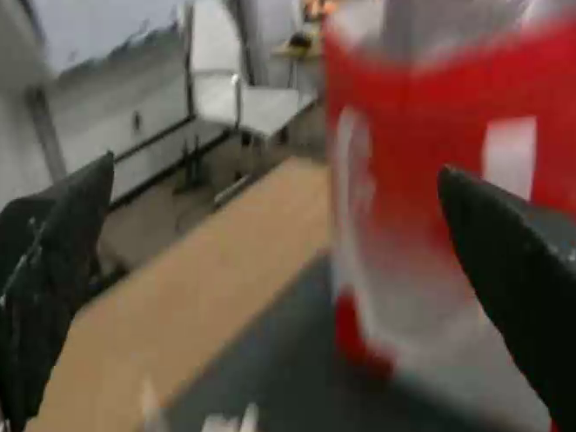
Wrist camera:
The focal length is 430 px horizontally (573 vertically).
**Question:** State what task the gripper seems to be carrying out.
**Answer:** Reaching for a red and white package

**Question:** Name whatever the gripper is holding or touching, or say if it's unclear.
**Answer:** Unclear; nothing is plainly gripped

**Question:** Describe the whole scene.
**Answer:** A blurry, tilted view shows two black gripper fingers at the left and right edges, with a large red and white object that looks like a package on the right. Below and behind it are a dark surface and a light wood-coloured surface. A white office chair stands in the background near a pale wall.

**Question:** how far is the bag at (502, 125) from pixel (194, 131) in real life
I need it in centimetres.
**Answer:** 322.7

